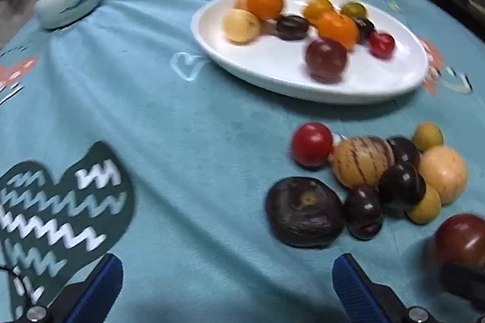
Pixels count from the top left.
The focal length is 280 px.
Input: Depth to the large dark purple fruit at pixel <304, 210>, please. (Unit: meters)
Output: 0.151
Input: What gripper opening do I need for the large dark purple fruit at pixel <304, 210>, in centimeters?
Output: 4.3
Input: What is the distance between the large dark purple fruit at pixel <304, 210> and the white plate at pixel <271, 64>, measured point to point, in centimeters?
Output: 16.7
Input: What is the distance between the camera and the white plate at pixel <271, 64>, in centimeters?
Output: 25.9
